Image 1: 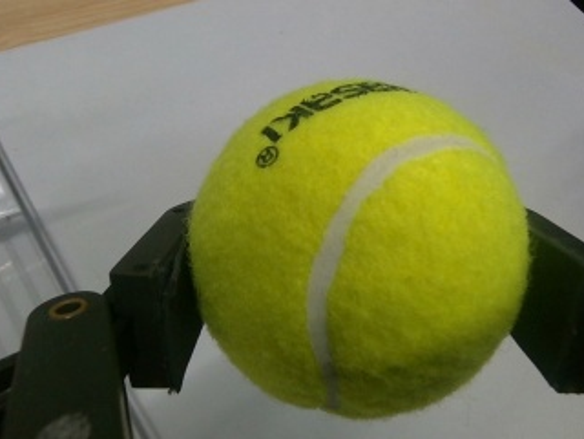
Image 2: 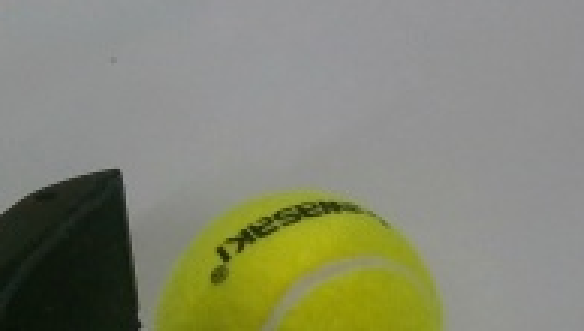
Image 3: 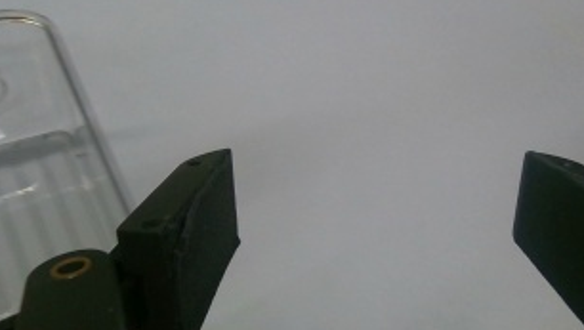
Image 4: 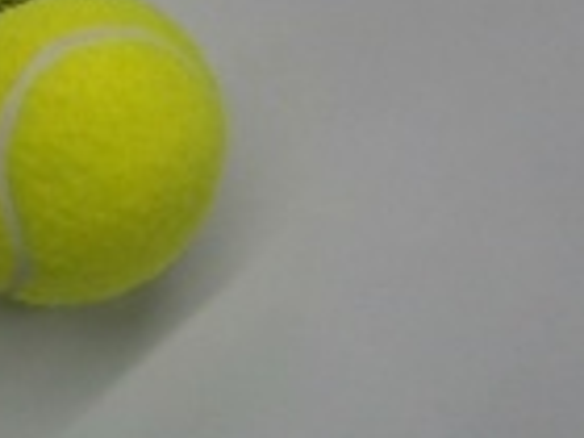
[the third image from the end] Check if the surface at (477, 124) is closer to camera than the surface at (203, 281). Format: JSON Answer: {"result": false}
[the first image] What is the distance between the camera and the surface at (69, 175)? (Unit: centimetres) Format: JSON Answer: {"result_cm": 22.2}
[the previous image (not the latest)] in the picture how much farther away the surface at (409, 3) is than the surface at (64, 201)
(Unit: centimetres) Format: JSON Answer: {"result_cm": 13.8}
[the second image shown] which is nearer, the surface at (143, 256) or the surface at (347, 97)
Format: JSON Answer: {"result": "surface at (143, 256)"}
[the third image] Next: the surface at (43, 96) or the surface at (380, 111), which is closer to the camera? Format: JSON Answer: {"result": "surface at (43, 96)"}
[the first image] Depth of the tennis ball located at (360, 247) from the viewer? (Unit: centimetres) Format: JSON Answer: {"result_cm": 5.8}
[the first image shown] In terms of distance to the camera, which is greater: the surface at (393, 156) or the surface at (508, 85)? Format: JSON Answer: {"result": "surface at (508, 85)"}
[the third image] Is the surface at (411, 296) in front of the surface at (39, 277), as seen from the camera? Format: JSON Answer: {"result": false}
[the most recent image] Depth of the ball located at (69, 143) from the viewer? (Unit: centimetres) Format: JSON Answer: {"result_cm": 16.0}
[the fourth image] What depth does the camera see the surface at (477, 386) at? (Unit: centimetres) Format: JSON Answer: {"result_cm": 22.9}
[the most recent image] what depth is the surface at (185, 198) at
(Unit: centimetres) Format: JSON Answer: {"result_cm": 17.7}
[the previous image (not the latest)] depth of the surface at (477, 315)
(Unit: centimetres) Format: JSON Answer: {"result_cm": 22.5}
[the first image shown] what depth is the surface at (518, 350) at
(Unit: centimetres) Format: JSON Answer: {"result_cm": 23.4}
